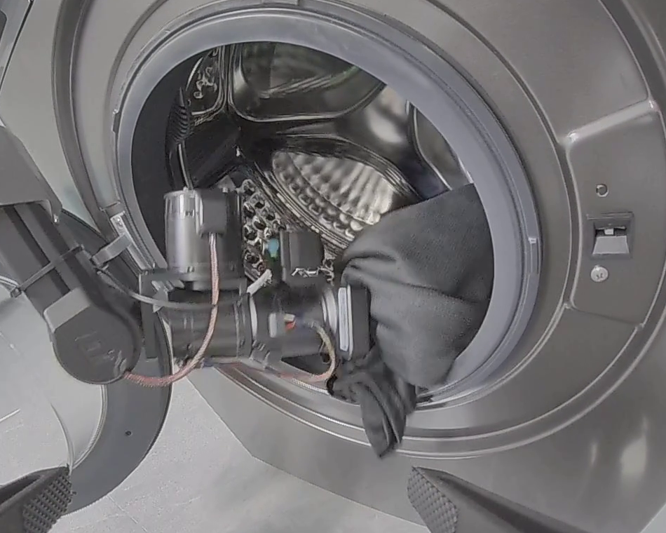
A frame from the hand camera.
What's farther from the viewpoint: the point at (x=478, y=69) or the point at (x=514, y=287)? point at (x=514, y=287)
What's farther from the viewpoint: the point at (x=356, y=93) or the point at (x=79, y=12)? point at (x=356, y=93)
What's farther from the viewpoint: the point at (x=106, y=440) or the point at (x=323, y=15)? point at (x=106, y=440)
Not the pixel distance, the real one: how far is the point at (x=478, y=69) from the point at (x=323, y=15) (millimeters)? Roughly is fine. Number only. 67
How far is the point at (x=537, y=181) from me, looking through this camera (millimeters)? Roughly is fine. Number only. 157
